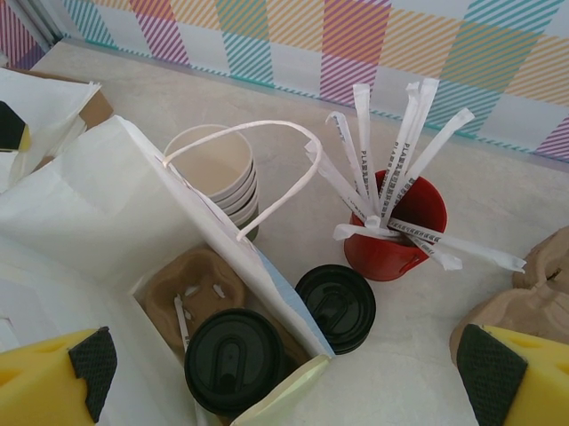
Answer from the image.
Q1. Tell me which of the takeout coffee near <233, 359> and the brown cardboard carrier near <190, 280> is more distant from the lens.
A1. the brown cardboard carrier

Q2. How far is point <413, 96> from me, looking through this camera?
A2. 339mm

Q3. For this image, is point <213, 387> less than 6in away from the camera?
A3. no

